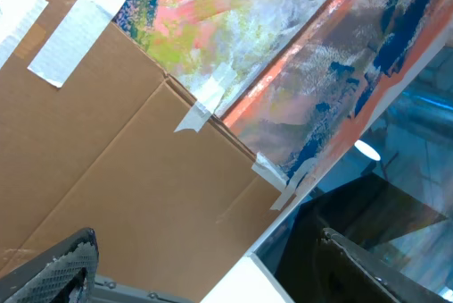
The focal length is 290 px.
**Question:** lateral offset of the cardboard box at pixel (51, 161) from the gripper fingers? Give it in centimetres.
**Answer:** left by 24.6

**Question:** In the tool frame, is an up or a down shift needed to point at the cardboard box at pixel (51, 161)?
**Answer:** down

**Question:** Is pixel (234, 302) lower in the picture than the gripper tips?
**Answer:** yes

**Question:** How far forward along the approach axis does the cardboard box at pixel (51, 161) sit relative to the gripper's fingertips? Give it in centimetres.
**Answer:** 33.0

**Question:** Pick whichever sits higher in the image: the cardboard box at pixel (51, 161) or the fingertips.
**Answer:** the cardboard box at pixel (51, 161)

